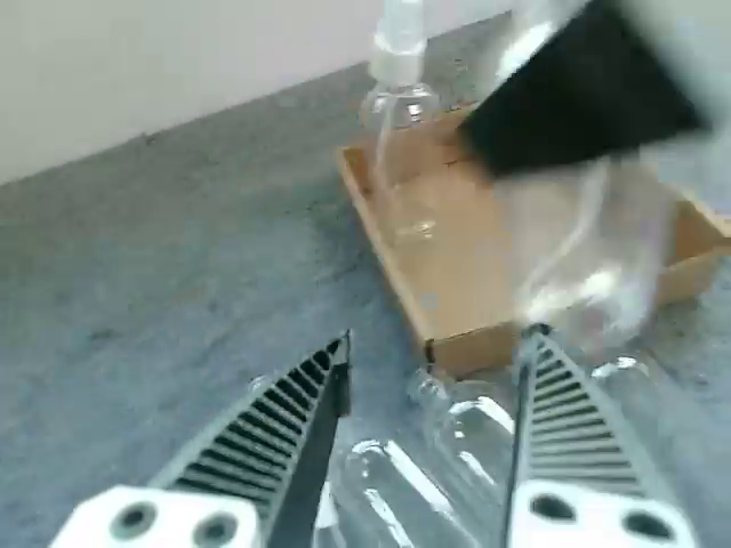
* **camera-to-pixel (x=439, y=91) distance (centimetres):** 40.7
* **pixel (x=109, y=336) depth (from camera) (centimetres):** 30.4
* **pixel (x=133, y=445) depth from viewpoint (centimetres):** 25.9
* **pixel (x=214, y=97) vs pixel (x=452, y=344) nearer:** pixel (x=452, y=344)
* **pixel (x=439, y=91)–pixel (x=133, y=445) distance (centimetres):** 32.4
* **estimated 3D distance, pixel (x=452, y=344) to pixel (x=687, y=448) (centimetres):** 10.9
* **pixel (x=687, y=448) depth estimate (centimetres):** 22.3
